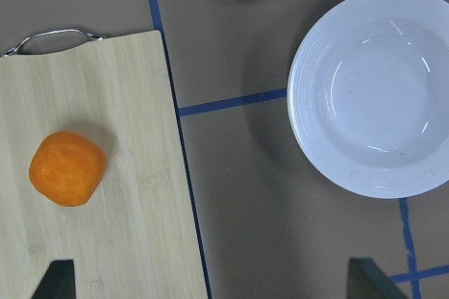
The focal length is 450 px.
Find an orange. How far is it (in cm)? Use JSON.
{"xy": [68, 163], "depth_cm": 43.2}
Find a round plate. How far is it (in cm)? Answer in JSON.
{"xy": [383, 85], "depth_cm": 49.9}
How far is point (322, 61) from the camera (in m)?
0.47
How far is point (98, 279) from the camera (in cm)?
50.8
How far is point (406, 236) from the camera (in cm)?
51.7
